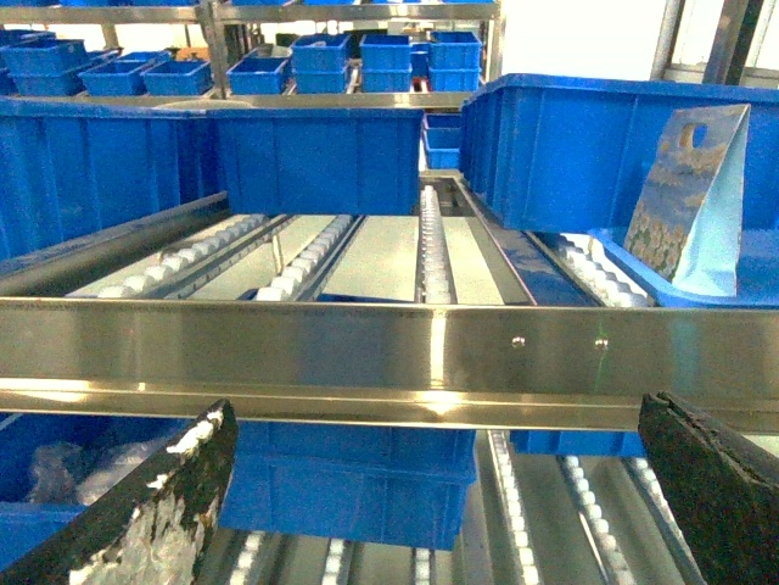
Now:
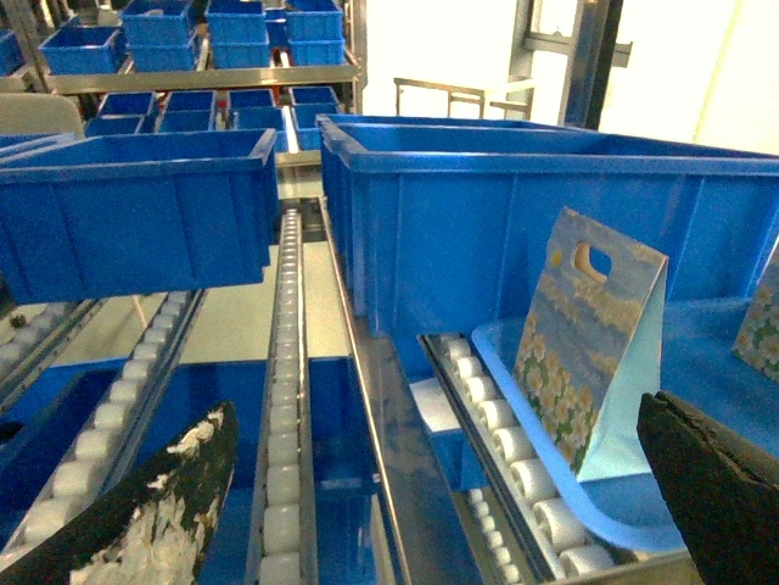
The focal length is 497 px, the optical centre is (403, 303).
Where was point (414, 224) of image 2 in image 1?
[549, 135]
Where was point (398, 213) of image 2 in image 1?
[538, 124]
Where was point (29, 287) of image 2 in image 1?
[242, 198]
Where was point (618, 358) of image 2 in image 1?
[706, 190]
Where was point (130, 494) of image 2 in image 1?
on the gripper
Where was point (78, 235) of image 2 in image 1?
[282, 162]
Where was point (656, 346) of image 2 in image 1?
[739, 181]
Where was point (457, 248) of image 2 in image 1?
[581, 158]
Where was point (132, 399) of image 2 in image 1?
[322, 254]
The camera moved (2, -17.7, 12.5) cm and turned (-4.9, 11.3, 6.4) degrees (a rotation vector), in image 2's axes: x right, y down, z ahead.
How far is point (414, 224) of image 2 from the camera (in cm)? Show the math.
In image 1: (549, 135)
Lens distortion: small
Without the rotation = (549, 135) rotated by (4.9, -11.3, -6.4) degrees = (429, 83)
Shift in y = 83 - 224 = -141 px
Pixels from centre = 83 - 303 = -220 px
Depth = (focal length · move down - pixels from centre · move ahead) / shift = (497 · (-17.7) - (-220) · 12.5) / (-141) = (-8796.9 - (-2750)) / (-141) = -6046.9 / (-141) = 42.9 cm
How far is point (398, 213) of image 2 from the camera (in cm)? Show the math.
In image 1: (538, 124)
Lens distortion: small
Without the rotation = (538, 124) rotated by (4.9, -11.3, -6.4) degrees = (417, 72)
Shift in y = 72 - 213 = -141 px
Pixels from centre = 72 - 303 = -231 px
Depth = (focal length · move down - pixels from centre · move ahead) / shift = (497 · (-17.7) - (-231) · 12.5) / (-141) = (-8796.9 - (-2887.5)) / (-141) = -5909.4 / (-141) = 41.9 cm
